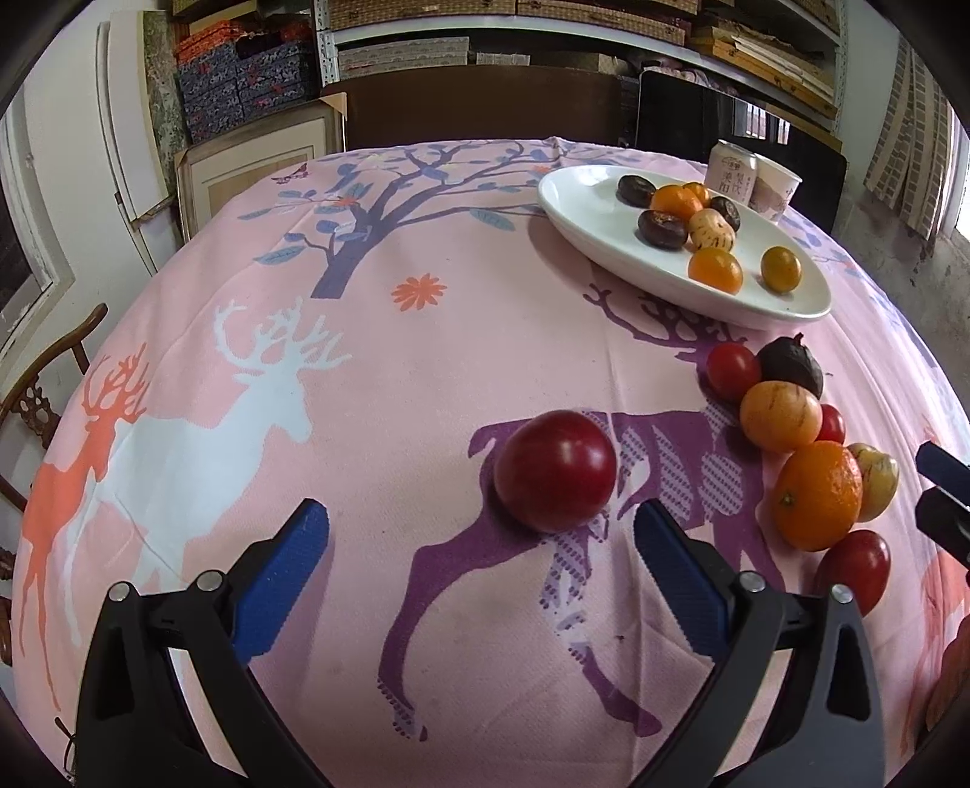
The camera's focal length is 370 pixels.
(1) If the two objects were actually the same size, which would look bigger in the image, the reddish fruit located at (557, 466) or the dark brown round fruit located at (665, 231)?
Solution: the reddish fruit
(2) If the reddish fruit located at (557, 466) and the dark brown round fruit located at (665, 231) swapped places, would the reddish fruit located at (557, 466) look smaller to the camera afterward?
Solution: yes
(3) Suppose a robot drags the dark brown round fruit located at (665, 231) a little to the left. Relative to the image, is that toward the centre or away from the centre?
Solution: toward the centre
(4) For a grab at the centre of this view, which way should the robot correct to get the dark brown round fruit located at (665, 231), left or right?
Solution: right
